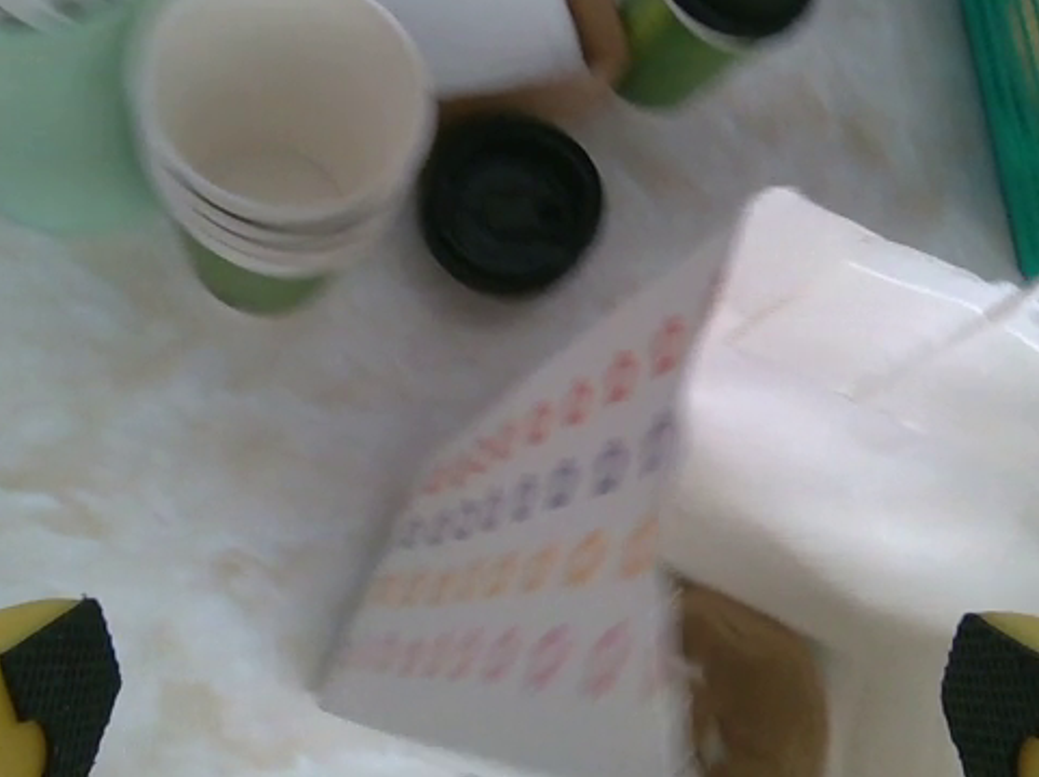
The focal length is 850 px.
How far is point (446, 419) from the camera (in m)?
0.411
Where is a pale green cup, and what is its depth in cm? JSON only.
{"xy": [22, 106], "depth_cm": 27.0}
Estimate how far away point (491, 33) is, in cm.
44.1
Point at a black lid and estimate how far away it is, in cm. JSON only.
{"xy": [510, 201], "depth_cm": 43.0}
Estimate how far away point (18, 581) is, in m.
0.335
